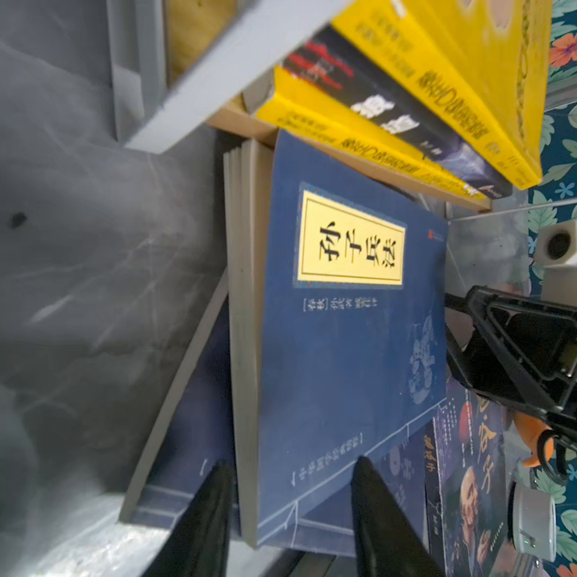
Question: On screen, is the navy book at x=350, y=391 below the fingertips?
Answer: No.

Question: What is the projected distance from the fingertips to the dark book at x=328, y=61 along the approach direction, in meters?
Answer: It's 0.036 meters.

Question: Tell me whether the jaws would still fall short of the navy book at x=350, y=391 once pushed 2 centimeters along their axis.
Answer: yes

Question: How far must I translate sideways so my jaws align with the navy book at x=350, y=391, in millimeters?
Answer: 26 millimeters right or so.

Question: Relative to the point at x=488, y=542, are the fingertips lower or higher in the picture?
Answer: In the picture, the fingertips appear higher than the point at x=488, y=542.

